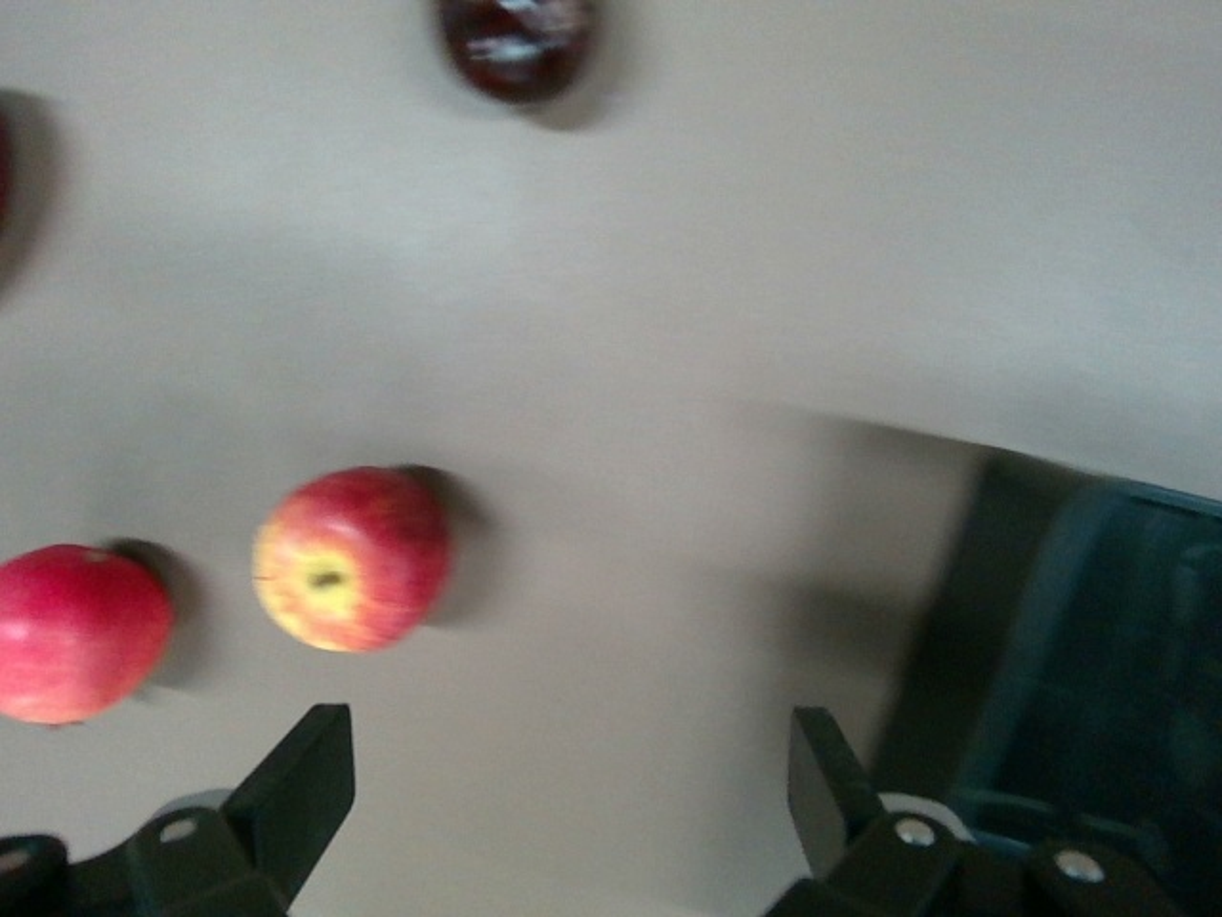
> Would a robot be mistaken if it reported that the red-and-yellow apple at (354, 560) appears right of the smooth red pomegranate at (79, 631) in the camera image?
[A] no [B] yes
A
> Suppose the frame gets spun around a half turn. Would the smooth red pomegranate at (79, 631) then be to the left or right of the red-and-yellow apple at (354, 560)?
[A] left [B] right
B
